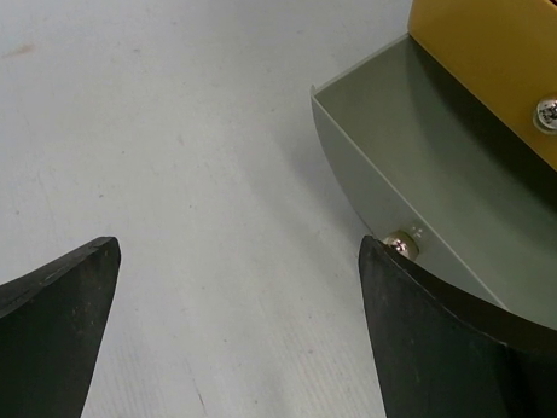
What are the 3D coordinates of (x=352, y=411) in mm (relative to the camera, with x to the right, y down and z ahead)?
(49, 135, 319)

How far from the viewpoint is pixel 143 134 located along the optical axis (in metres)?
0.39

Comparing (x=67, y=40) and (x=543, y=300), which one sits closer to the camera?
(x=543, y=300)

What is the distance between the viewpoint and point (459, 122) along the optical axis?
0.37 metres

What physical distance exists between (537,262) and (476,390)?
0.980 ft

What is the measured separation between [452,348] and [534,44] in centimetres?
22.3

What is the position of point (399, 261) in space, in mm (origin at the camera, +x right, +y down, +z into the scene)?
(31, 14, 124)

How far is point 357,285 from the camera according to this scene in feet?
1.15

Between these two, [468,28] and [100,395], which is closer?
[468,28]

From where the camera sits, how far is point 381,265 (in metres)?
0.13

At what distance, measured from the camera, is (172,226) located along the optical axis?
36.2cm

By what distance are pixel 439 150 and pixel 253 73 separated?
17.2 cm

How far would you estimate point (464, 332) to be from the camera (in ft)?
0.26

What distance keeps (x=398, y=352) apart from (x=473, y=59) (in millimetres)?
229

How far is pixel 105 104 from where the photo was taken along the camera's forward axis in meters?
0.40

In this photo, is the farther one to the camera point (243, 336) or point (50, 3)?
point (50, 3)

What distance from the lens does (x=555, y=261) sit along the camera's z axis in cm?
32.8
